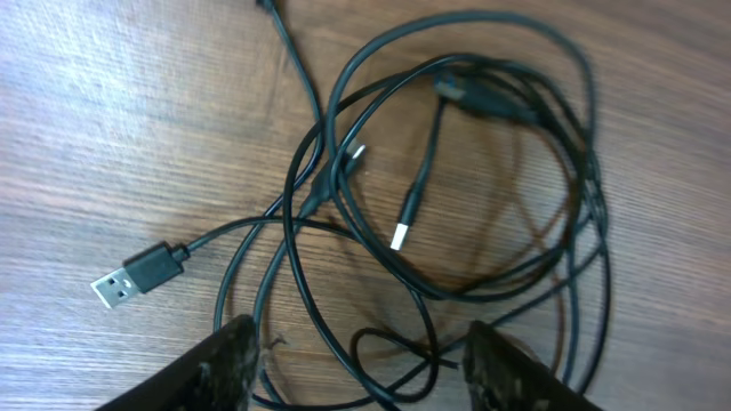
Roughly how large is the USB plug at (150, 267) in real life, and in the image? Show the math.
Real size ≈ 4.4 cm
Edge pixels: (99, 296), (185, 249)
Apparent size = sqrt((185 - 99)^2 + (296 - 249)^2) = 98 px
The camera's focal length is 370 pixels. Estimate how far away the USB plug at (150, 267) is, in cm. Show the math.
Depth = focal length * real size / apparent size = 370 * 4.4 / 98 = 16.6 cm
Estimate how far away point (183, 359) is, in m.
0.07
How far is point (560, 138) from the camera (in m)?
0.19
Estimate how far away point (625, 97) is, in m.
0.19
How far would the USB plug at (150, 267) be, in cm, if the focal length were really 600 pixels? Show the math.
Depth = focal length * real size / apparent size = 600 * 4.4 / 98 = 26.9 cm
